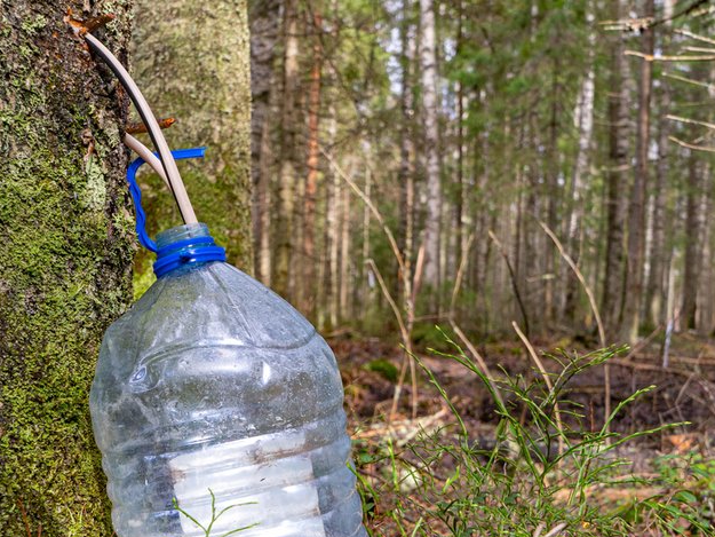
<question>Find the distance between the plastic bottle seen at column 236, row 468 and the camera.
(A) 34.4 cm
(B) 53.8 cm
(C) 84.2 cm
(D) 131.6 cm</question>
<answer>(B)</answer>
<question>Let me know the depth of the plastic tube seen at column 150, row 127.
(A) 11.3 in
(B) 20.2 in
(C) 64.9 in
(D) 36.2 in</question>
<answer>(B)</answer>
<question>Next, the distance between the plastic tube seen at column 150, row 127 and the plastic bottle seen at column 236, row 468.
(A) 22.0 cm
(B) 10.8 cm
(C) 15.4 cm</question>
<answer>(A)</answer>
